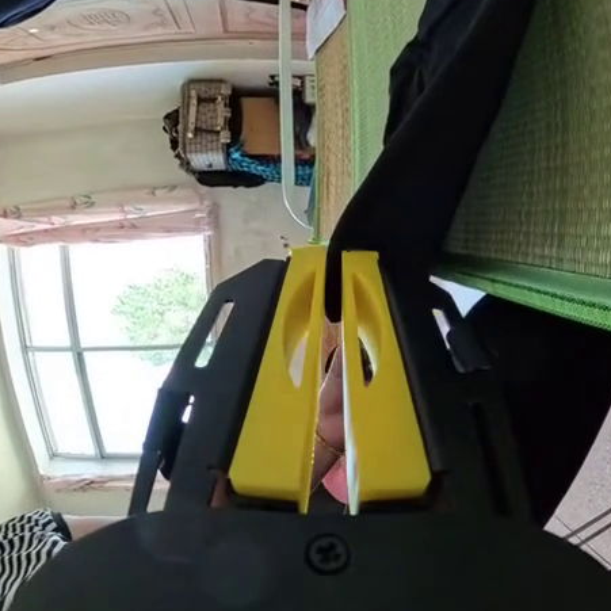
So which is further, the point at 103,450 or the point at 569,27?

The point at 103,450

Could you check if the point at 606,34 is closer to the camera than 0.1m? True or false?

False

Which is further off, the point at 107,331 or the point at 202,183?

The point at 107,331

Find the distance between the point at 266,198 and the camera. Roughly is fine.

Approx. 3.2m

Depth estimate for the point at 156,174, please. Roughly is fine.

Approx. 3.0m

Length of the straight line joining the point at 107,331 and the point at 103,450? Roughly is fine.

Approx. 1.6m

